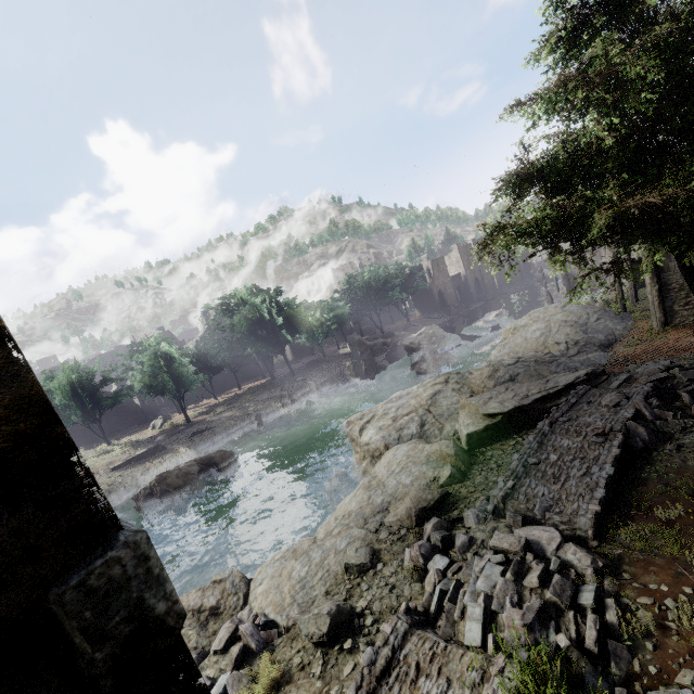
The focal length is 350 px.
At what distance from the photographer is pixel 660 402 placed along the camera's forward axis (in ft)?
30.3

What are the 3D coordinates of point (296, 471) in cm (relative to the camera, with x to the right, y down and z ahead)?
(-307, 755, 2109)

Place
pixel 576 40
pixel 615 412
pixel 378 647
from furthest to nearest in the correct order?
1. pixel 576 40
2. pixel 615 412
3. pixel 378 647

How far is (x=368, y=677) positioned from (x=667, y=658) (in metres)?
3.69

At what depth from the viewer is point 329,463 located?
2084cm

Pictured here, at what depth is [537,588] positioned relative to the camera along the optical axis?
5.34m

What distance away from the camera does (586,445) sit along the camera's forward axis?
28.1 ft

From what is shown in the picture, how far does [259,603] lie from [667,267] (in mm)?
22267

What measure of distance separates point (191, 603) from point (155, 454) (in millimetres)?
22135

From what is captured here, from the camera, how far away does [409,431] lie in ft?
48.9

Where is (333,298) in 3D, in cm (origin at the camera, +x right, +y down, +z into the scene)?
(-205, -731, 5256)

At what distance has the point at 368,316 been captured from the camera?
57.4 m

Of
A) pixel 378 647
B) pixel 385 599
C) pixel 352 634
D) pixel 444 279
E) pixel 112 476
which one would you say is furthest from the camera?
pixel 444 279

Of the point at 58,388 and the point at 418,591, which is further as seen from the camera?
the point at 58,388

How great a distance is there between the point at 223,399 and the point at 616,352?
38.4 metres

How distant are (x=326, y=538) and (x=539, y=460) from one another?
600 cm

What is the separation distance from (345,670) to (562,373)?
13.2m

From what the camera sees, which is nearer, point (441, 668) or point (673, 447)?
point (441, 668)

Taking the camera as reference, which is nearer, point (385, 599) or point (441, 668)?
point (441, 668)

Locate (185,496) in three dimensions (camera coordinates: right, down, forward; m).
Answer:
(-9.32, 8.63, 20.09)

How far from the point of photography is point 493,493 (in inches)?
308

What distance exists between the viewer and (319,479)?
756 inches

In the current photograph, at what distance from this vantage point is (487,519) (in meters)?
7.67
